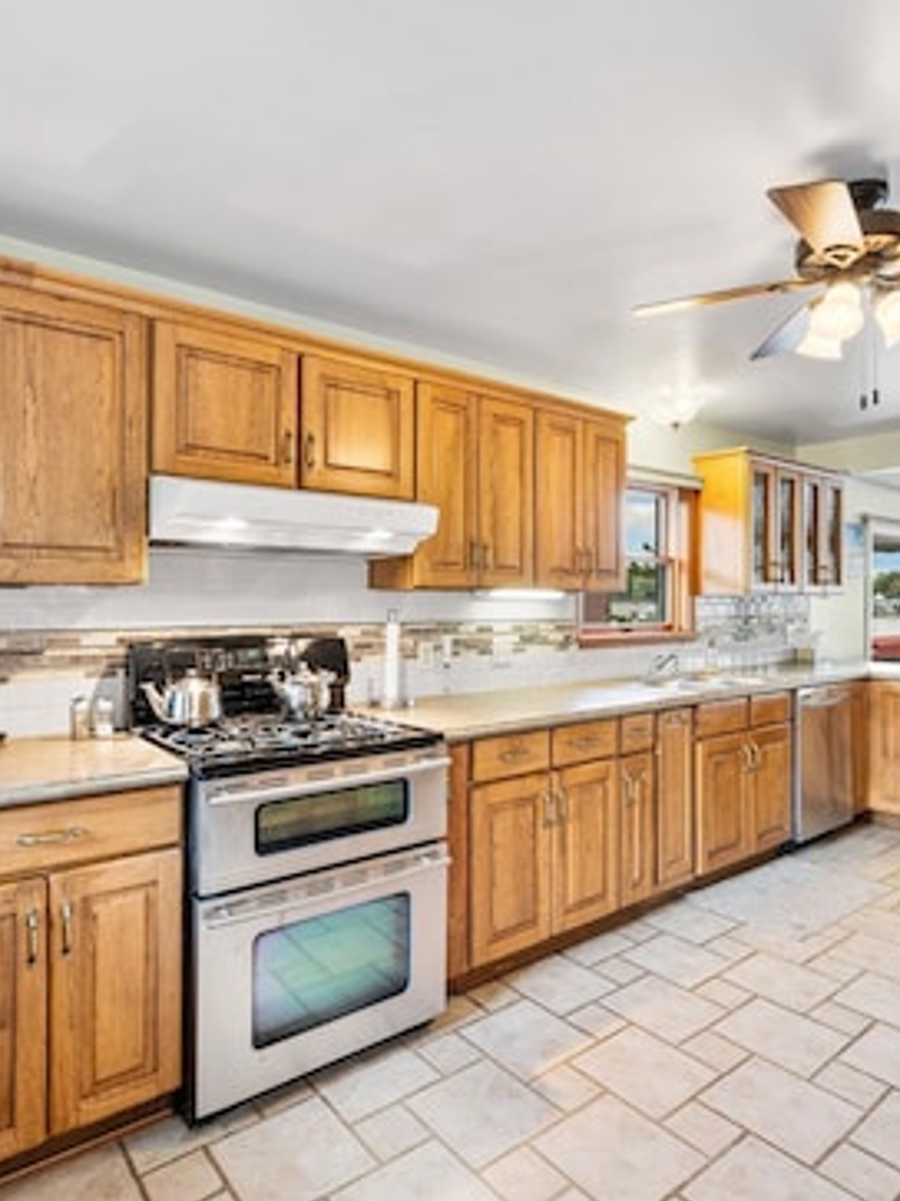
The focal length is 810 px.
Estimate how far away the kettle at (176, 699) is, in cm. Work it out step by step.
Opposite edges: (140, 691), (220, 691)
True size ≈ 25.1 cm
Size in pixels = 220 - 140 = 80 px
Depth = focal length × true size / size in pixels = 810 × 25.1 / 80 = 254.1 cm
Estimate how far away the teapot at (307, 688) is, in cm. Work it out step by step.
Opposite edges: (269, 678), (338, 678)
True size ≈ 23.9 cm
Size in pixels = 338 - 269 = 69 px
Depth = focal length × true size / size in pixels = 810 × 23.9 / 69 = 280.6 cm
